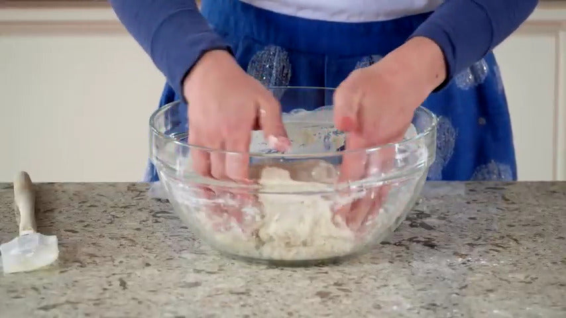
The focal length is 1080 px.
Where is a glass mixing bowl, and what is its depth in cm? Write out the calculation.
Position in the image: (295, 185)
Opposite edges: (164, 185), (424, 181)
Size in pixels = sqrt((424 - 164)^2 + (185 - 181)^2) = 260 px
True size ≈ 24.3 cm
Depth = focal length * true size / size in pixels = 1080 * 24.3 / 260 = 100.9 cm
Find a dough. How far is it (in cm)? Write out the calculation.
Position in the image: (289, 216)
Opposite edges: (208, 237), (333, 204)
Size in pixels = sqrt((333 - 208)^2 + (237 - 204)^2) = 129 px
True size ≈ 11.9 cm
Depth = focal length * true size / size in pixels = 1080 * 11.9 / 129 = 99.6 cm
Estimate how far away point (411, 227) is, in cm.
110.6
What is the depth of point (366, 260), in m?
1.02
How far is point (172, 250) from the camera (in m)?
1.05
